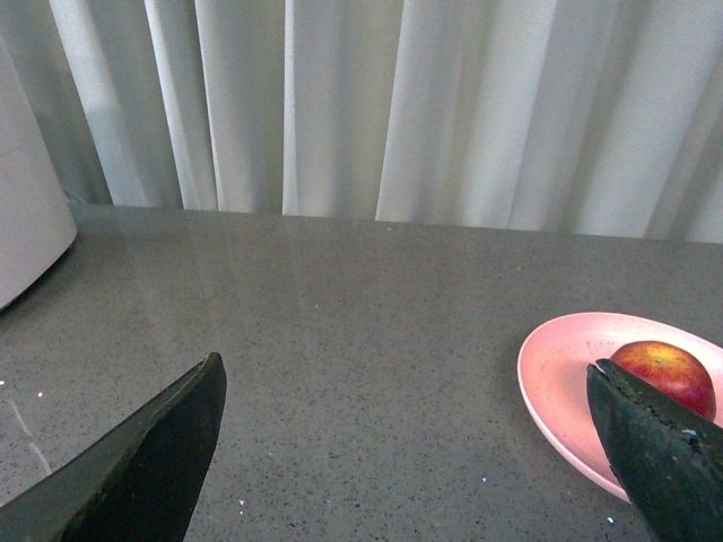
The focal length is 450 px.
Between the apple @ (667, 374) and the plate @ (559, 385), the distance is 95 mm.
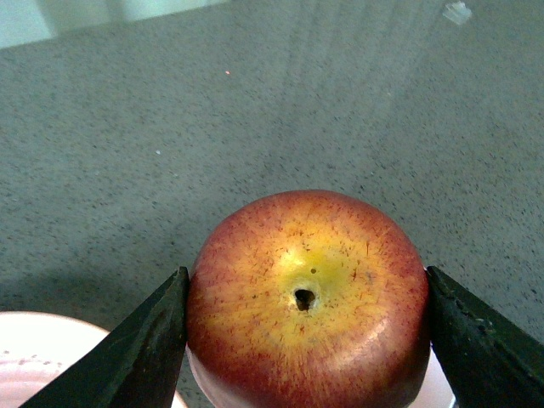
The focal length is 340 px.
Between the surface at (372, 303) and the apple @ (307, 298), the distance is 16 mm.
